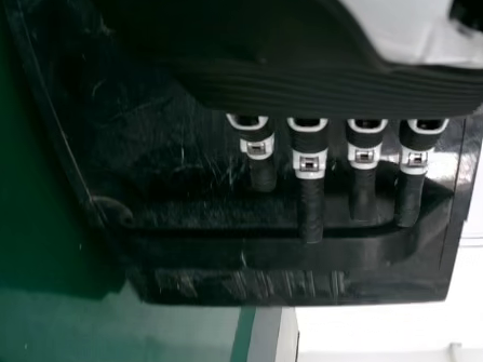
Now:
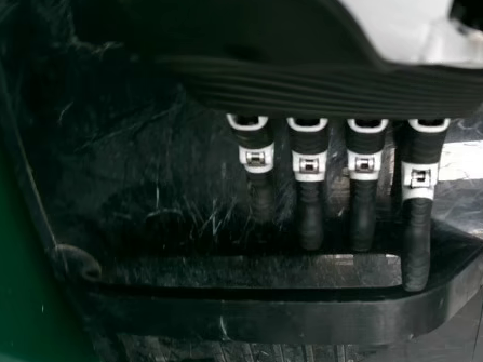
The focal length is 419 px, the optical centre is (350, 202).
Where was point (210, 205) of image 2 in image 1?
[227, 162]
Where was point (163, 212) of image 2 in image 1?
[187, 167]
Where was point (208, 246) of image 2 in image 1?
[225, 193]
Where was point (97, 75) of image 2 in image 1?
[126, 58]
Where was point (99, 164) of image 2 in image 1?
[131, 130]
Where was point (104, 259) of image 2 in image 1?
[134, 205]
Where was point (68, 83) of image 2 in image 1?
[99, 65]
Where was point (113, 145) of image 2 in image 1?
[143, 115]
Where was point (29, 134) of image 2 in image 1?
[63, 107]
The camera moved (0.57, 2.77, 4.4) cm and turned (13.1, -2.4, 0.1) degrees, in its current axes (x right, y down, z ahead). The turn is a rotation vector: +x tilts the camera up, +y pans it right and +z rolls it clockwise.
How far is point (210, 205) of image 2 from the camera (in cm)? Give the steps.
Same point in image 1: (227, 162)
Lens distortion: too large to triangulate
Estimated depth ≈ 18.5 cm
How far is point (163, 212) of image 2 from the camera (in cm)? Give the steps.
Same point in image 1: (187, 167)
Lens distortion: too large to triangulate
Estimated depth ≈ 18.8 cm
